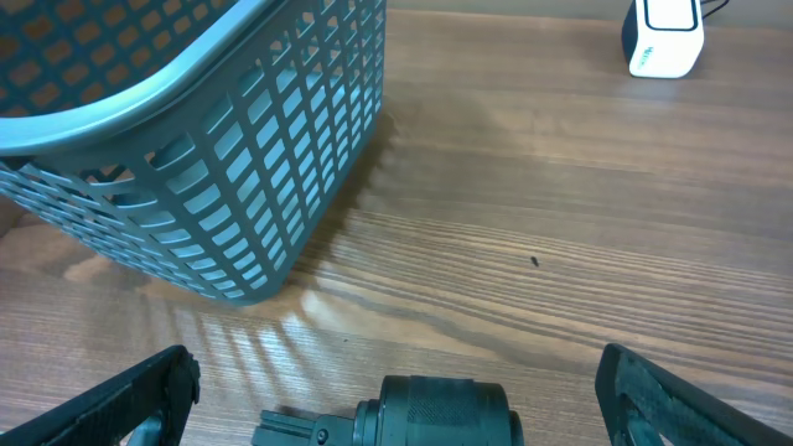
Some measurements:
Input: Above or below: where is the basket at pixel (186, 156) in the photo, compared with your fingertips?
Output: above
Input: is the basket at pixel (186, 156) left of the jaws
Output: yes
